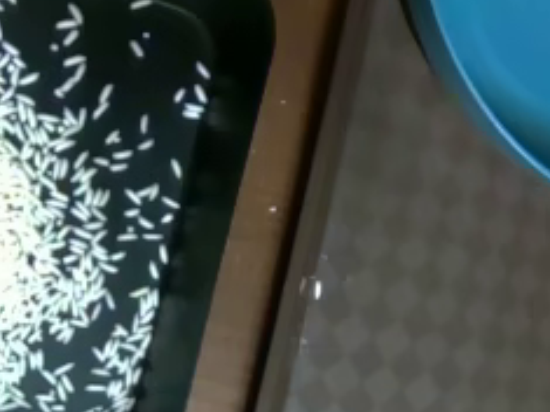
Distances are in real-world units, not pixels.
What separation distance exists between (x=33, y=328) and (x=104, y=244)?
0.118ft

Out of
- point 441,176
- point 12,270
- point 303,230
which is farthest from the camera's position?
point 441,176

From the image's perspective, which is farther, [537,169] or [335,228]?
[335,228]

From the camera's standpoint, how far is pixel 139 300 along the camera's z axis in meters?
0.26

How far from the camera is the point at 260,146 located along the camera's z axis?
0.912 feet

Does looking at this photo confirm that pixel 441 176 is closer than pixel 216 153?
No

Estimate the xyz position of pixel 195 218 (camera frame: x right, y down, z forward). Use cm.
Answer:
(-2.7, 0.5, 26.4)

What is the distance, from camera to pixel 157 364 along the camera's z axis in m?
0.26

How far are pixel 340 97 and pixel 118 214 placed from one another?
0.294 ft

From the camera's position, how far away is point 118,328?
0.854 feet

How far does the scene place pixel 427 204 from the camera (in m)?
0.29

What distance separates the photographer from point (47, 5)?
0.26 m

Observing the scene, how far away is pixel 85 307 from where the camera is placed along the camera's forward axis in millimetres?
257

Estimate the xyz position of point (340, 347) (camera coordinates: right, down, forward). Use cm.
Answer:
(2.5, 5.4, 28.3)

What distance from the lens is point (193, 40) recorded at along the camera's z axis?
0.884ft

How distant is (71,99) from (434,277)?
0.15 meters

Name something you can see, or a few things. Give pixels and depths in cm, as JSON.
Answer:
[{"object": "brown serving tray", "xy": [473, 385], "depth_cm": 30.0}, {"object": "black tray", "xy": [195, 340], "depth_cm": 24.9}]

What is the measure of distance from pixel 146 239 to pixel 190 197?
0.02 m
